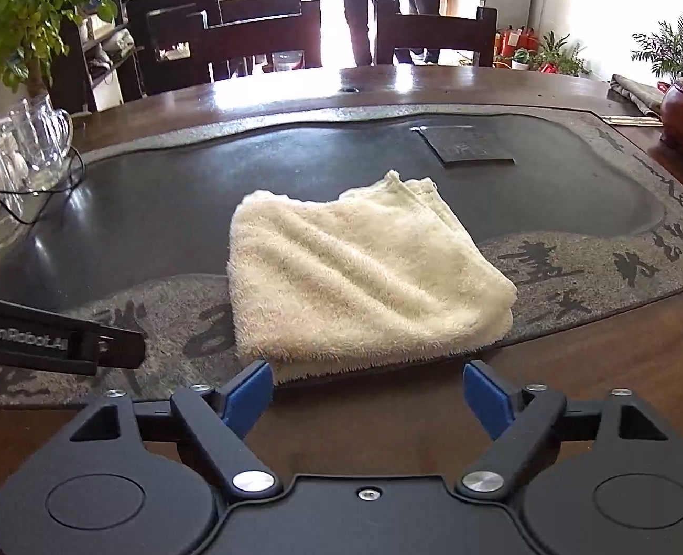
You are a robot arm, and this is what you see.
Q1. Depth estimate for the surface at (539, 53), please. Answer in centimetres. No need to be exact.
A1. The depth is 258 centimetres.

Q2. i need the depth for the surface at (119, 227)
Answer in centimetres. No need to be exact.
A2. Close to 33 centimetres.

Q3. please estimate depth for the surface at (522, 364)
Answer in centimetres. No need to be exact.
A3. 22 centimetres.

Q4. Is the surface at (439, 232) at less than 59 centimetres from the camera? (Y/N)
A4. Y

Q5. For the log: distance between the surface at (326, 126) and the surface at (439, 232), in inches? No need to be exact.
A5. 11 inches

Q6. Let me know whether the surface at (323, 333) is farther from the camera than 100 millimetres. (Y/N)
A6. Y

